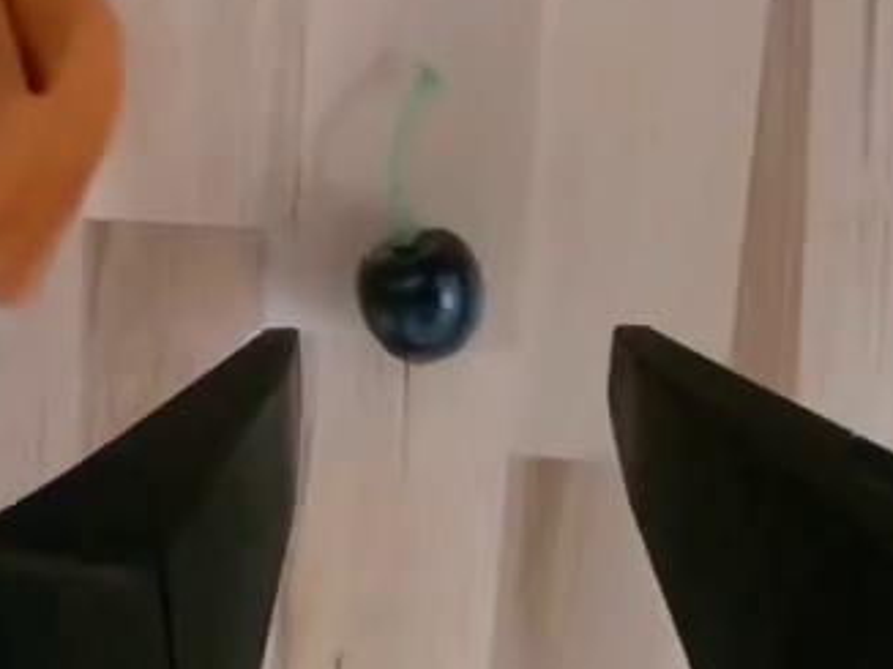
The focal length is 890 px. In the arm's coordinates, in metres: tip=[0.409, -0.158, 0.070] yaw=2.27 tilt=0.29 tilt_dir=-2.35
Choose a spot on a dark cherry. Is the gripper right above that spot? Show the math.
Dark cherry: at (416, 282)
Going straight down, the gripper lands at: (448, 289)
Gap right in the image ≈ -0.007 m
Gap up in the image ≈ 0.002 m
Image right, in the arm's axes = (cos(yaw), sin(yaw)) = (cos(2.27), sin(2.27)) = (-0.644, 0.765)
Image up, in the arm's axes = (-sin(yaw), cos(yaw)) = (-0.765, -0.644)
Move = gap right × image right + gap up × image up = -0.007 × (-0.644, 0.765) + 0.002 × (-0.765, -0.644) = (0.003, -0.007) m
Target = tip + move = (0.409, -0.158) + (0.003, -0.007) = (0.412, -0.165) m
Distance to move = √(0.003² + (-0.007)²) = 0.008 m
Lined up (within 0.02 m)? 0.008 < 0.02, so yes
